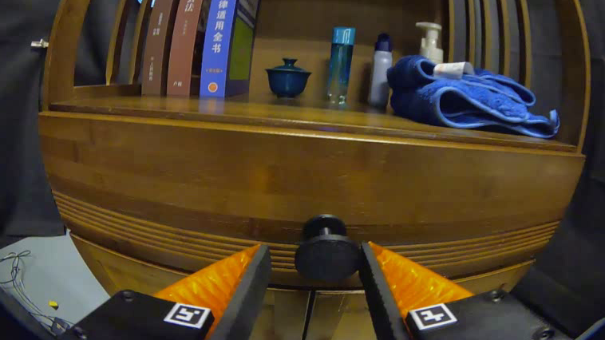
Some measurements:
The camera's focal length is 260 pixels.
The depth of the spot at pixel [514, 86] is 20.9 cm.
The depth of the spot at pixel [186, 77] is 32.1 cm.
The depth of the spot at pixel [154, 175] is 16.3 cm.
